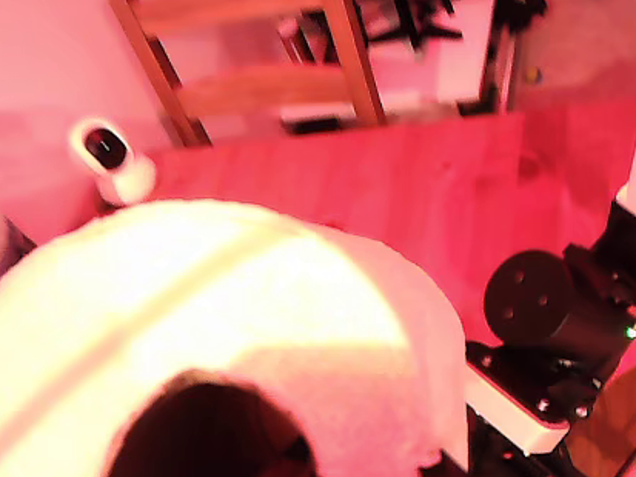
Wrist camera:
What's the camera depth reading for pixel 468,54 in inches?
around 55.5 in

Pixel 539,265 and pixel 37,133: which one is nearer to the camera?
pixel 539,265

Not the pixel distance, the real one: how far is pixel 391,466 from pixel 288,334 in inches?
around 1.0 in

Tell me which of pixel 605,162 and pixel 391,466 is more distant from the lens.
pixel 605,162

